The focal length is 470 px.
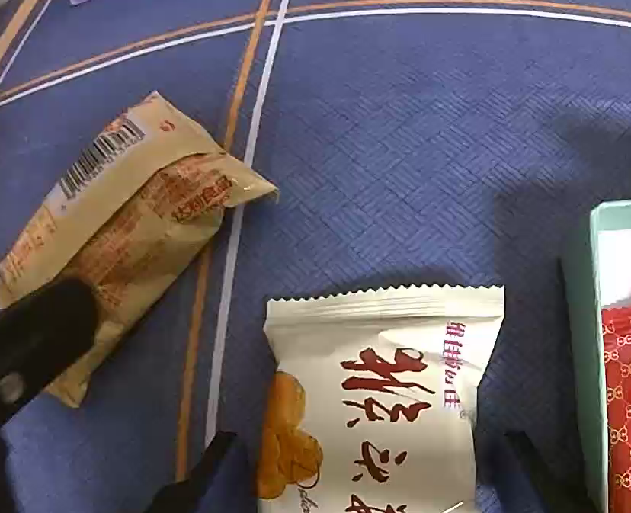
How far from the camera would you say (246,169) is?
0.466ft

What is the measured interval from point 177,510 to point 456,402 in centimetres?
6.6

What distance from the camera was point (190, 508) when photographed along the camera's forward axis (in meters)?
0.078

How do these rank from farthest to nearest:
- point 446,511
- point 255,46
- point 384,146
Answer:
point 255,46 → point 384,146 → point 446,511

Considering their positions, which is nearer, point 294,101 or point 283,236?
point 283,236

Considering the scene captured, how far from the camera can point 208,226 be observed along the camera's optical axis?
5.63 inches

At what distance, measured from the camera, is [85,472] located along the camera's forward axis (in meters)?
0.135

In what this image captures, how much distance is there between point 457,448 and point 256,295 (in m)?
0.076

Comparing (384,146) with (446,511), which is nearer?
(446,511)

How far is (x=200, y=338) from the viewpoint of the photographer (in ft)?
0.467

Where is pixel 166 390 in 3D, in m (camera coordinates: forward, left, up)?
(0.139, 0.048, -0.041)

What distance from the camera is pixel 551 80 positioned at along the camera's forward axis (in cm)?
15.0

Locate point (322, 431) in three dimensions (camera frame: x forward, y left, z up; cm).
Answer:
(10.2, -0.1, -4.0)

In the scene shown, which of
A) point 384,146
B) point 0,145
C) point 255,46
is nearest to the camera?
point 384,146

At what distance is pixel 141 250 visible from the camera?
133 millimetres

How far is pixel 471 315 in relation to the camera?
111 millimetres

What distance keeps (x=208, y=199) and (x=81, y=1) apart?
0.231m

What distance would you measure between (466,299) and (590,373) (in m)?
0.037

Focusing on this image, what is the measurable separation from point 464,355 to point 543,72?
11.7cm

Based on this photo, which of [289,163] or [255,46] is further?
[255,46]

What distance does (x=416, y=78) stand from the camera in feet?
0.529

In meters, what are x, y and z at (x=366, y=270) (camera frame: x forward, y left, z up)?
(0.138, -0.015, -0.004)

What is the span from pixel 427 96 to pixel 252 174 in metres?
0.068
